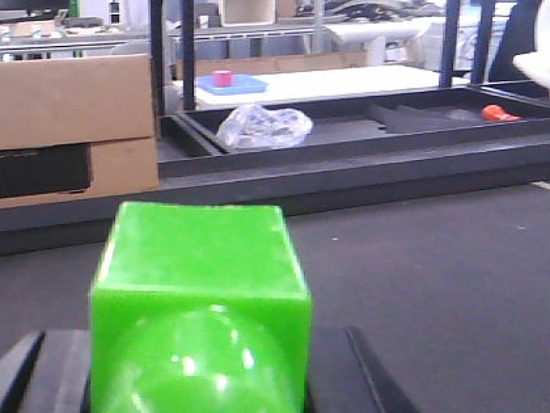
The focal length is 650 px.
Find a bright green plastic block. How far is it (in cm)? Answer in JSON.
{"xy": [202, 299], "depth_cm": 9.2}
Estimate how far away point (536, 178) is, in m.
1.21
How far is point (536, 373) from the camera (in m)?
0.67
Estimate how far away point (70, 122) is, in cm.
95.5
